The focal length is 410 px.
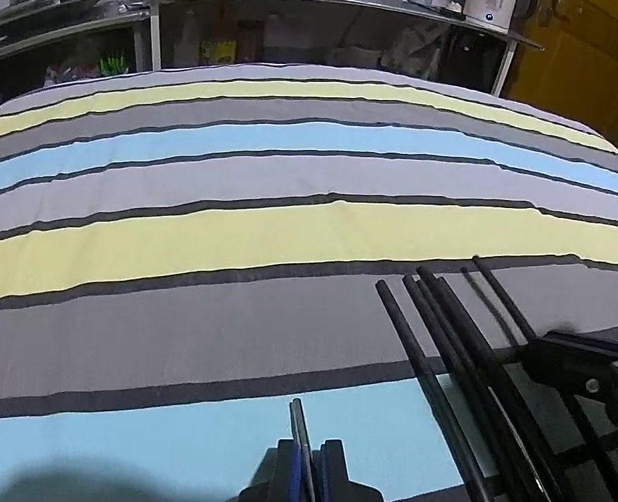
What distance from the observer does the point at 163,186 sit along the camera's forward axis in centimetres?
21.4

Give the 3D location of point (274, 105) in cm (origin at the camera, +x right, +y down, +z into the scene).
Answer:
(-2.7, -11.8, 31.3)

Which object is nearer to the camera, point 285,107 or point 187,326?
point 187,326

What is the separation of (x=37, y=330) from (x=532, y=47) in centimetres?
138.1

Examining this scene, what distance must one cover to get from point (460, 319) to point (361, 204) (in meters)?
0.08

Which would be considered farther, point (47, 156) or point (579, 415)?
point (47, 156)

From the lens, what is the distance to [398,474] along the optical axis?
11.4 cm

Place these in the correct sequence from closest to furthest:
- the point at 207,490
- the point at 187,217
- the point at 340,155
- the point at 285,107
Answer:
1. the point at 207,490
2. the point at 187,217
3. the point at 340,155
4. the point at 285,107

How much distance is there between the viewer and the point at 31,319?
14.1cm

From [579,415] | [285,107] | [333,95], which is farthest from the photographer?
[333,95]

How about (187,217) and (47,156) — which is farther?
(47,156)

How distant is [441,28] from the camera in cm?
123.6

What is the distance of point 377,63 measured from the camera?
4.428 ft

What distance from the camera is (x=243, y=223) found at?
196 mm

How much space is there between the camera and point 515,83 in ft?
4.07

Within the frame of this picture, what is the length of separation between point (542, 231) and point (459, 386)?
0.465 ft

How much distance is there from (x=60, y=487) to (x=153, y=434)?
1.48 inches

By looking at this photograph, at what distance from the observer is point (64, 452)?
10.4 centimetres

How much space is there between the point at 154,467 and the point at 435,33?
59.99 inches

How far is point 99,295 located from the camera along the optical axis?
15.4 cm

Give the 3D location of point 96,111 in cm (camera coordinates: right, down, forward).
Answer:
(-17.1, -12.5, 29.5)

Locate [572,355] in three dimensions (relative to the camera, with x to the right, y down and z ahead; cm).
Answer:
(9.7, 3.3, 12.5)

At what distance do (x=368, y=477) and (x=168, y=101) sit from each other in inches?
12.21
